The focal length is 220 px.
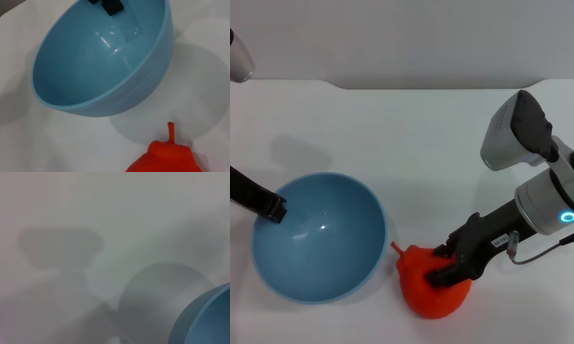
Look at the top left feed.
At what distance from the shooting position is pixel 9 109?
0.349m

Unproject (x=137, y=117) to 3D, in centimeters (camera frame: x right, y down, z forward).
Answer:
(2.3, 3.6, 25.5)

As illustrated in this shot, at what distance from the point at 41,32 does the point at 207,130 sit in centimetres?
35.5

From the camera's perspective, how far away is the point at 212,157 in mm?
204

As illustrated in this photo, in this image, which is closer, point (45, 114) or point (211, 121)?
point (211, 121)

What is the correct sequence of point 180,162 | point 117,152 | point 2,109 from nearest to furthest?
point 180,162, point 117,152, point 2,109

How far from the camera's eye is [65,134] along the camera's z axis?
28.2cm

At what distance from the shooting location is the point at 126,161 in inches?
9.15

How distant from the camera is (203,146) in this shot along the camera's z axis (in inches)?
8.34

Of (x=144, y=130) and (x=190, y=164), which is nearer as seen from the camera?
(x=190, y=164)

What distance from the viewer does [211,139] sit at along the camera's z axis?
21.2 cm

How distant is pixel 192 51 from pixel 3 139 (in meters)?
0.290

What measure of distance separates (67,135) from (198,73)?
178 millimetres

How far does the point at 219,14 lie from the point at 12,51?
375 mm

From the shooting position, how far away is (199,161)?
0.677 feet

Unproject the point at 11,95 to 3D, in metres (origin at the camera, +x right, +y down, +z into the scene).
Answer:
(-0.177, 0.015, 0.366)

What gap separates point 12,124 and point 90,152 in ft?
0.480

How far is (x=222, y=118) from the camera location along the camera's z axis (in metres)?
0.219

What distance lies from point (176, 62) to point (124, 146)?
0.122 m

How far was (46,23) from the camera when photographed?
0.444 metres

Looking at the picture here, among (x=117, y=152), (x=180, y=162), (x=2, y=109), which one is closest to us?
(x=180, y=162)

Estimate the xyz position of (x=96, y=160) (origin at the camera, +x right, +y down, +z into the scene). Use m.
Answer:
(-0.023, 0.083, 0.247)
